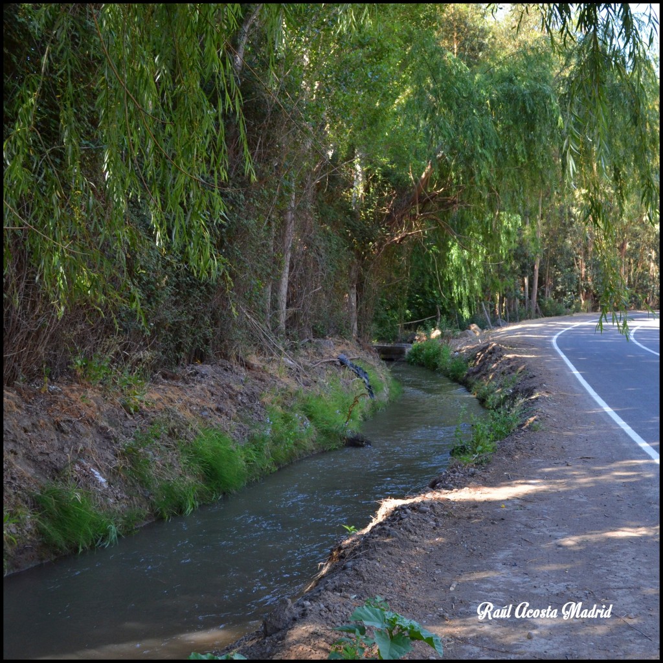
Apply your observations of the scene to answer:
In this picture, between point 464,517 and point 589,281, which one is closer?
point 464,517

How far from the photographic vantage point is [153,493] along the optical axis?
809 cm

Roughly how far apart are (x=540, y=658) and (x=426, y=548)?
6.36 feet

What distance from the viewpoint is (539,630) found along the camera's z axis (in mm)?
4023

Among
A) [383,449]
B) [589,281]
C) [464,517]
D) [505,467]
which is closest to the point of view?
[464,517]

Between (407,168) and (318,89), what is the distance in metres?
6.80

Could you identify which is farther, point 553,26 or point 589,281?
point 589,281

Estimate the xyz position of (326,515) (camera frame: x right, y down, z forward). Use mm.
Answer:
(-60, 2262, 8125)

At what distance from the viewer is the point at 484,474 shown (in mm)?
7848

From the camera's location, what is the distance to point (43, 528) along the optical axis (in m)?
6.62

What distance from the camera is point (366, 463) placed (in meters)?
10.6

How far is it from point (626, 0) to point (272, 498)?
690cm

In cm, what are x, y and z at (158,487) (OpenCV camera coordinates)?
(-214, 193, 817)

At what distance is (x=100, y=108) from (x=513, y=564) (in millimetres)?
4741

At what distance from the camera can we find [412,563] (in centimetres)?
525

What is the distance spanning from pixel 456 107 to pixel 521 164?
2170 millimetres

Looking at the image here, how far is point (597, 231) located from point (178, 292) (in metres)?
6.73

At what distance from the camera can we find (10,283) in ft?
22.5

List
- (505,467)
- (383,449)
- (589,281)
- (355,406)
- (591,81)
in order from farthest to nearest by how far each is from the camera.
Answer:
(589,281)
(355,406)
(383,449)
(505,467)
(591,81)

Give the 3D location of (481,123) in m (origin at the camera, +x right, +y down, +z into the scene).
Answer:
(2.98, -4.13, 13.16)

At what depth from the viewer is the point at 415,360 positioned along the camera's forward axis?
1019 inches

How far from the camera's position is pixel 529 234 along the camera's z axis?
18703 millimetres

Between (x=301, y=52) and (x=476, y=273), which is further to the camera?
(x=476, y=273)
